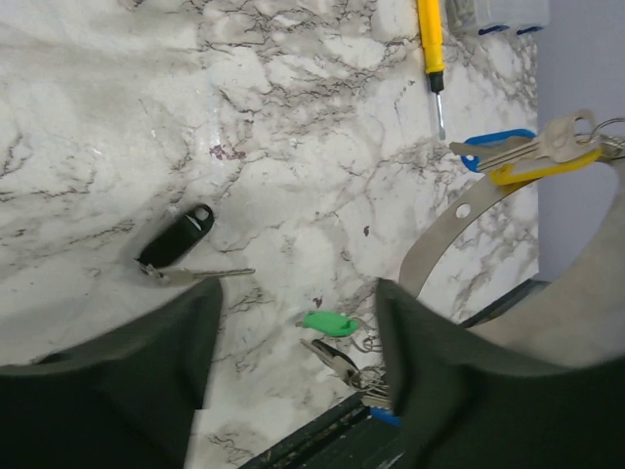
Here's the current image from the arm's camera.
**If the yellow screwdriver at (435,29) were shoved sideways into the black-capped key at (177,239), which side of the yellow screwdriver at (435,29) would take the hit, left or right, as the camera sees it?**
Left

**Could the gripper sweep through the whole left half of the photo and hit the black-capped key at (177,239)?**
Yes

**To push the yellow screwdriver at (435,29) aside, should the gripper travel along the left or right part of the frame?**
Right

